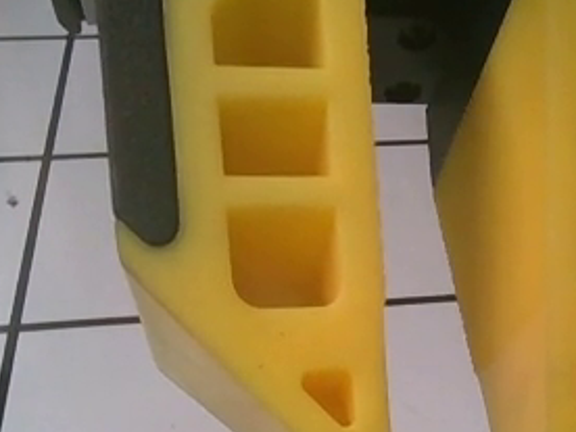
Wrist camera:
Prompt: Which of the spot at [393, 38] or the spot at [72, 293] is the shorter distance from the camera?
Response: the spot at [393, 38]

Prompt: how far between the spot at [72, 293] and the spot at [259, 270]
(in inches)
Response: 10 inches

Prompt: Please report the distance between the lens and the spot at [422, 385]. (in inches)
Response: 12 inches

Prompt: Work out how far the spot at [74, 360] is from the spot at [447, 343]. (in inches)
Response: 5 inches

Prompt: Camera distance of the spot at [138, 264] in inches?
Response: 3 inches

Prompt: Does the gap between the lens and the spot at [259, 270] exceed 3 inches? Yes or no?
Response: yes

Prompt: Depth estimate for the spot at [447, 343], please. (in inches)
Response: 12 inches

